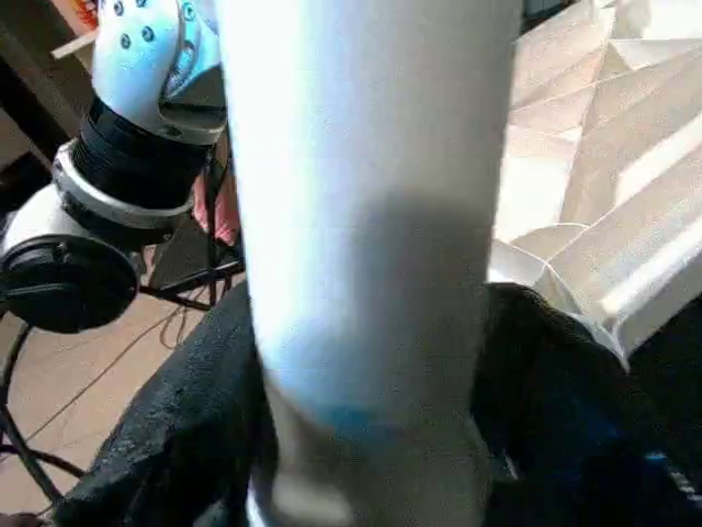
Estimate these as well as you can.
Does the camera see the point at [325, 502] at a greater distance than the point at [346, 94]? Yep
Give the depth of the point at [375, 403] relative to the camera. Answer in mm. A rough figure will do. Spell it out. Seventy millimetres
please estimate depth for the point at [480, 394]
Answer in mm. A rough figure will do. Spell it out. Seventy-nine millimetres
